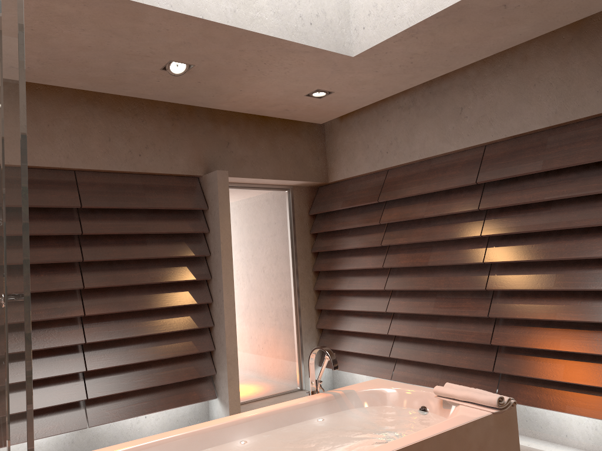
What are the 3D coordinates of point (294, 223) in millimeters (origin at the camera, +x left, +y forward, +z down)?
(61, 5172, -20)

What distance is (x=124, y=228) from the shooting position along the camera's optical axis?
12.6 ft

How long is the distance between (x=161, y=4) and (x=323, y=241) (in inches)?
120

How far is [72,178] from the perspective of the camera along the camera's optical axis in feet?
12.3

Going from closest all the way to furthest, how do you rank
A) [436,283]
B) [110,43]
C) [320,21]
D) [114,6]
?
1. [114,6]
2. [110,43]
3. [320,21]
4. [436,283]

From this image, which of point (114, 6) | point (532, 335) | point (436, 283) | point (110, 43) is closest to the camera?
point (114, 6)

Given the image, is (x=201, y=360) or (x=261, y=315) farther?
(x=261, y=315)

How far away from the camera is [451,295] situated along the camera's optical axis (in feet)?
13.1

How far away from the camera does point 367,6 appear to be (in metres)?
3.20

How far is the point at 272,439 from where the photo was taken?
2.40m

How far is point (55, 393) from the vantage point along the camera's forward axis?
3.48 m

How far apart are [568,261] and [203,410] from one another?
295 centimetres

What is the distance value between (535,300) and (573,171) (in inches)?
34.0

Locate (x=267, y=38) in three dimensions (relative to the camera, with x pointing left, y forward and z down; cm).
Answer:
(19, 296, -106)

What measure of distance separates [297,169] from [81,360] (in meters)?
2.48

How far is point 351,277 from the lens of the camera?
15.9 ft

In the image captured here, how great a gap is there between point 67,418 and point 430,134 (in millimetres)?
3355

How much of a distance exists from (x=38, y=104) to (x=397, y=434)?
3.16m

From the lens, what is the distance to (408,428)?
2.43 meters

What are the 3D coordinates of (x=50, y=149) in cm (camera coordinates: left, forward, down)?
(175, 365, -53)

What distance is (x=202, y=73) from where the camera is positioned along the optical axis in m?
3.41

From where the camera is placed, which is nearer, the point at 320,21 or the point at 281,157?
the point at 320,21

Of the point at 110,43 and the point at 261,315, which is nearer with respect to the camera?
the point at 110,43
